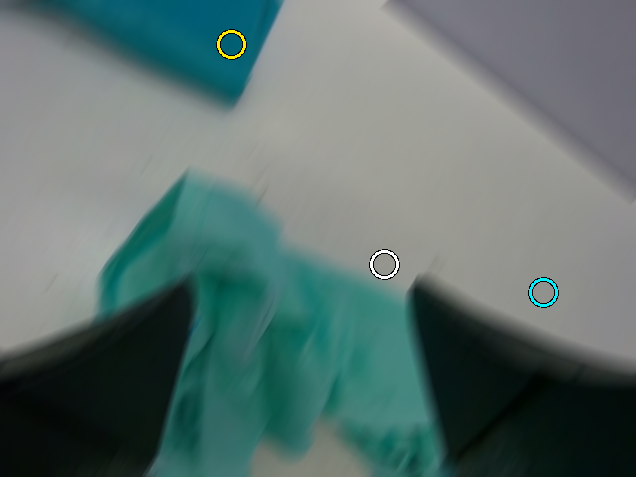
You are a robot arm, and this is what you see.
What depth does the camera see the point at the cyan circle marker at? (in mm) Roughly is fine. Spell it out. four hundred fifty-eight millimetres
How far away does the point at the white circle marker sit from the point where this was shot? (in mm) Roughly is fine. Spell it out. three hundred eighty millimetres
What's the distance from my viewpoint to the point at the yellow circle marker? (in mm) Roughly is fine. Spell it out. three hundred nineteen millimetres
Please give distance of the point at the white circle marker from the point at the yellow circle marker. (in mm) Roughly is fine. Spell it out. two hundred thirty-seven millimetres
